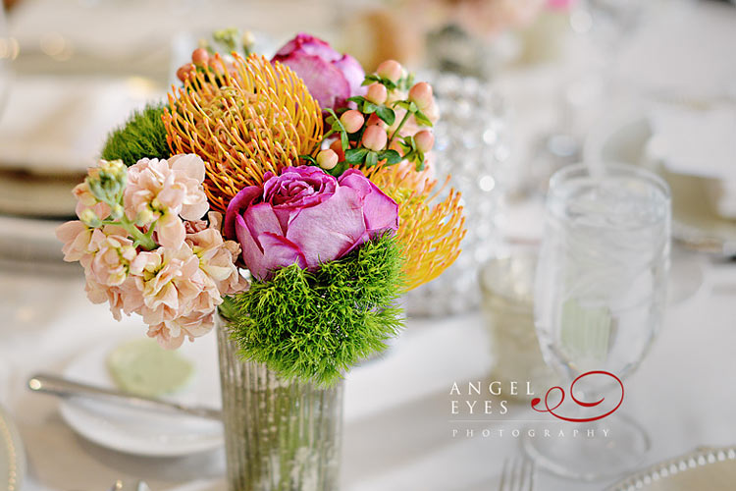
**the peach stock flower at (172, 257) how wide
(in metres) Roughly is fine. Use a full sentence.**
The peach stock flower at (172, 257) is approximately 0.08 m in width.

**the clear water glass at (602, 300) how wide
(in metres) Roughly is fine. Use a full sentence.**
The clear water glass at (602, 300) is approximately 0.07 m in width.

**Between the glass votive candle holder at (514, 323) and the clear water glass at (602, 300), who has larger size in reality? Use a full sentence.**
If the glass votive candle holder at (514, 323) and the clear water glass at (602, 300) were placed side by side, the bigger would be the clear water glass.

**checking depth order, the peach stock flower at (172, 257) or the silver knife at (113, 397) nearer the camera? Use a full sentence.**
Comparing the peach stock flower at (172, 257) and the silver knife at (113, 397), the smaller distance from the camera belongs to the peach stock flower.

